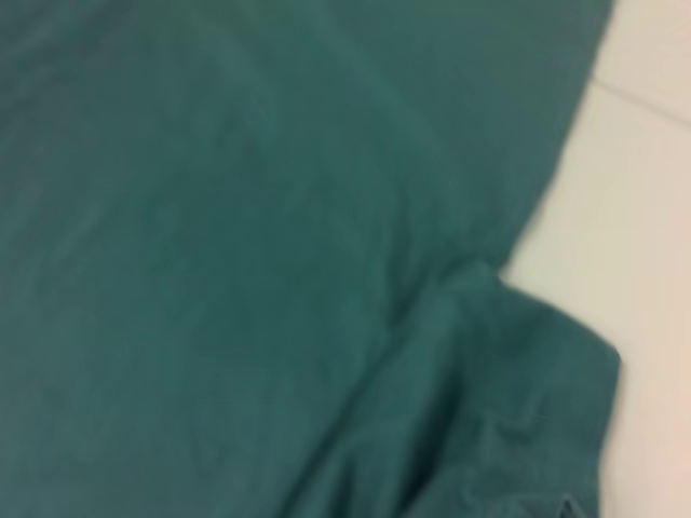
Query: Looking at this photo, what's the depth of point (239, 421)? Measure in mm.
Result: Estimated at 249mm.
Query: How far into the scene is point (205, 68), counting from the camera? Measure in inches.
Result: Close to 12.7in.
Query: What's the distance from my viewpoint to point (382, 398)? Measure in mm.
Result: It's roughly 255mm from the lens.
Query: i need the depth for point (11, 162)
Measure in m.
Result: The depth is 0.286m.
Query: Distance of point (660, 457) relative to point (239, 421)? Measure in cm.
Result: 17.0cm
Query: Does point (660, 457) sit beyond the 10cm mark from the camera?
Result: Yes.
